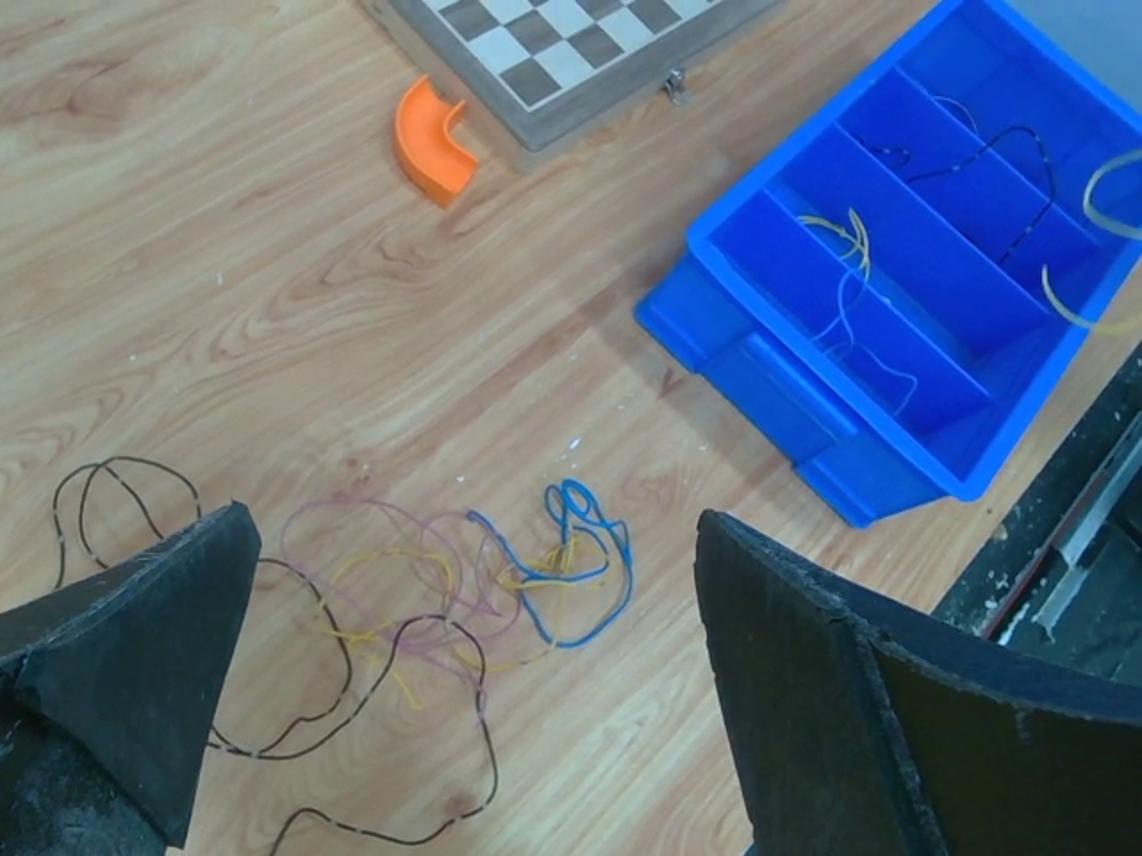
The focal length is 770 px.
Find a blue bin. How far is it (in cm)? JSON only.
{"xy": [960, 311], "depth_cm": 49.8}
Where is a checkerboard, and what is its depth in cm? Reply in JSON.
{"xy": [545, 43], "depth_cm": 50.5}
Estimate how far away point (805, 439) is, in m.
0.438
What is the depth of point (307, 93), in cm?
48.3
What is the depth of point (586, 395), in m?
0.452
